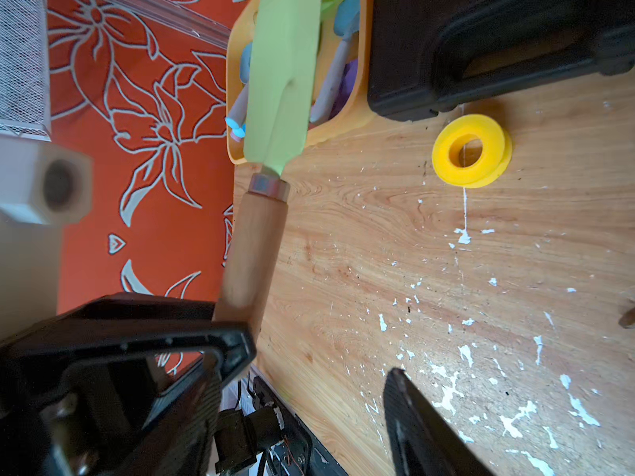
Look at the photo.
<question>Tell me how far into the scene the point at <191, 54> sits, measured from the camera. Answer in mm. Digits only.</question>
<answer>620</answer>
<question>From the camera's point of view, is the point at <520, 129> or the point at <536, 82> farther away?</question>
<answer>point at <520, 129></answer>
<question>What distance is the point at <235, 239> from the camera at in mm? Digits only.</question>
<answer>121</answer>
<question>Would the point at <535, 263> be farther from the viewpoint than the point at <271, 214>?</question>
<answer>yes</answer>
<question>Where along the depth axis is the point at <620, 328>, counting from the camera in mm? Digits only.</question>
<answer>199</answer>
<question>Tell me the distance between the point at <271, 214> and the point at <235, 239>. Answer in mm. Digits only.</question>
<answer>20</answer>
